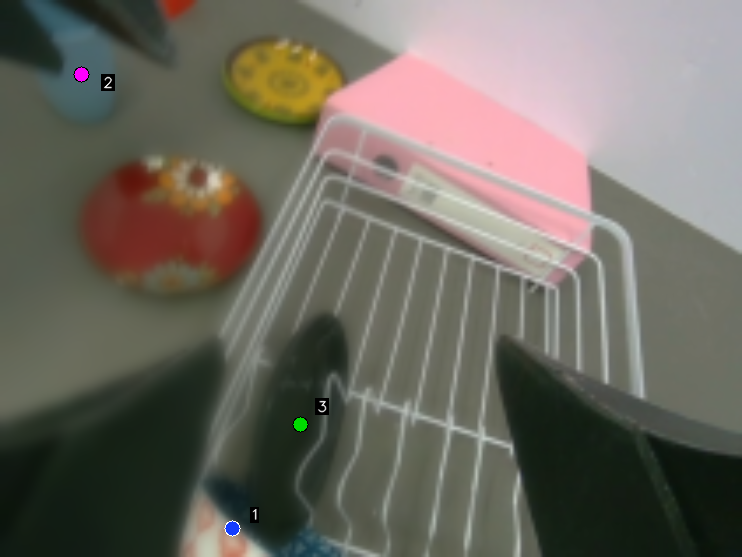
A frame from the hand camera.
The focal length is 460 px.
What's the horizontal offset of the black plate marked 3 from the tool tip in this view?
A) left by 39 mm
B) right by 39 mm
A)
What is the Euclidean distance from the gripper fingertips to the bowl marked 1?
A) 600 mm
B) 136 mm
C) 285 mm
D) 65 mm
B)
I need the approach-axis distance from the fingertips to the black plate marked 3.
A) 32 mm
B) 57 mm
A)
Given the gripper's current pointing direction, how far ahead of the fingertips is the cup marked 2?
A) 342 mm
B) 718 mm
A)
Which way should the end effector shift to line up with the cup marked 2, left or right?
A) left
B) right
A)
